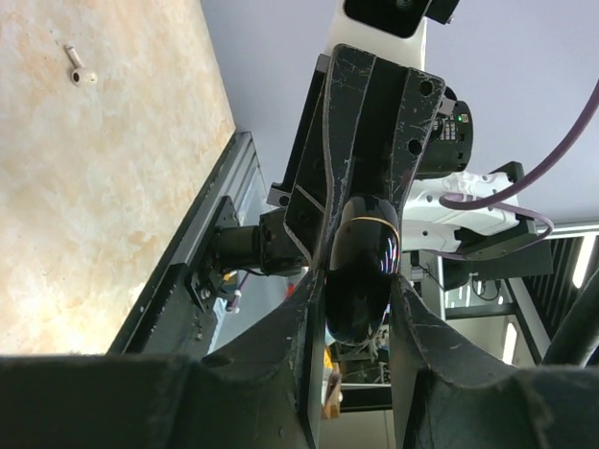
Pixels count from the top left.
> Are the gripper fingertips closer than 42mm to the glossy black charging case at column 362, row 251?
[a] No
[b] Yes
b
